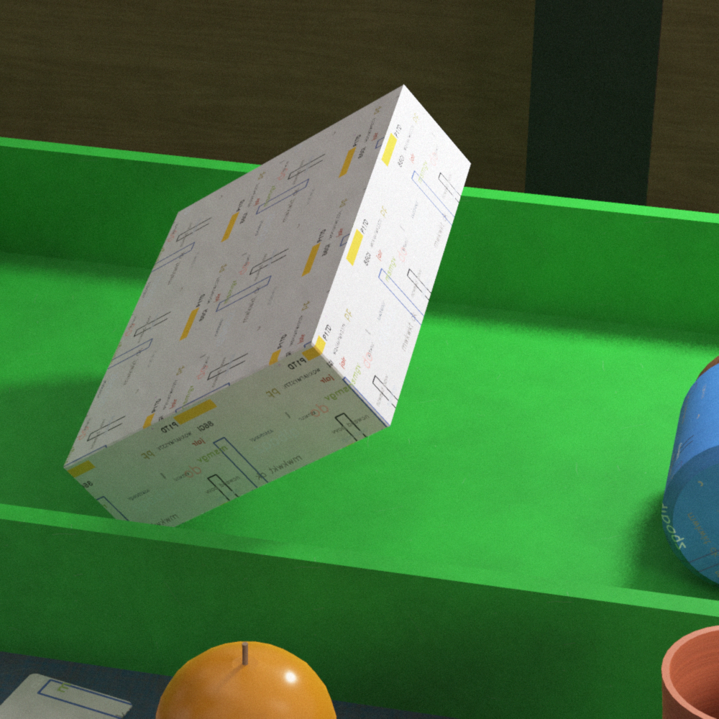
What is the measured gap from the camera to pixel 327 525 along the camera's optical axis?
1.224 m

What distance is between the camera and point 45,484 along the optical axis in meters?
1.253

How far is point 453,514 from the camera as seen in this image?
1.235 m

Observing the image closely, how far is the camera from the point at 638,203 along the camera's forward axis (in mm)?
3043

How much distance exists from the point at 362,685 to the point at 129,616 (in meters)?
0.112

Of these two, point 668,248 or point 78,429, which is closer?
point 78,429

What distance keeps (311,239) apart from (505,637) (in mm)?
227

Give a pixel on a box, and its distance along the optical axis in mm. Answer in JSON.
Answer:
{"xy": [275, 318], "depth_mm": 1128}

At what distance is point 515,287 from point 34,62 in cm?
238.9

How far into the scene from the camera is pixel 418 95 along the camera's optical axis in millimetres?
3628

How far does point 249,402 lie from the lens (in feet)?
3.655

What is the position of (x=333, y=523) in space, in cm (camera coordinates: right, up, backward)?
(-1.3, -8.3, -122.6)

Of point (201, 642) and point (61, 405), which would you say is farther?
point (61, 405)

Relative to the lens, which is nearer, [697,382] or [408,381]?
[697,382]

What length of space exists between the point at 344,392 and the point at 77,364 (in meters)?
0.308

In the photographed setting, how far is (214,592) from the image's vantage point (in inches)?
42.82

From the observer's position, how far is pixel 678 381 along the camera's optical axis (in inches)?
53.50

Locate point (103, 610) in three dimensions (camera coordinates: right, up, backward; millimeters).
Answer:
(-118, -116, -1106)
